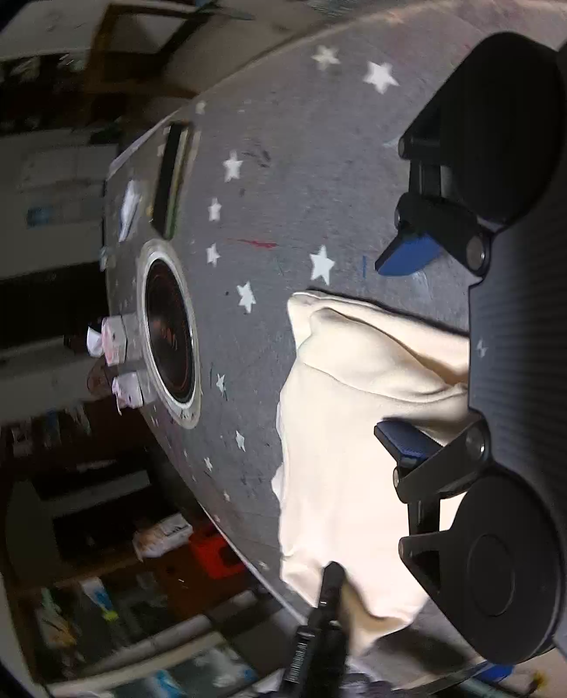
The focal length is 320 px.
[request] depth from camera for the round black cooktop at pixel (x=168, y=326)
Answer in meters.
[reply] About 0.483 m.
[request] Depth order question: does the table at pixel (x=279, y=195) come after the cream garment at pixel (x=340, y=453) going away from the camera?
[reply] yes
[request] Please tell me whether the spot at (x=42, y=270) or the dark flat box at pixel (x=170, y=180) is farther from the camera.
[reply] The spot at (x=42, y=270), by depth.
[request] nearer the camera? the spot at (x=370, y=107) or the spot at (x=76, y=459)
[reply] I'd say the spot at (x=370, y=107).
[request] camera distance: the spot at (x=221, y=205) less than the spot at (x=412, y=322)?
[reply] no
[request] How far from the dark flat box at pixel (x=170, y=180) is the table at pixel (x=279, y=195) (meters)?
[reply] Estimated: 0.228 m.
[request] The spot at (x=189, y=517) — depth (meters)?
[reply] Roughly 2.053 m.
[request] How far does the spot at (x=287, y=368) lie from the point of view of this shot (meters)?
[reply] That's 0.261 m.
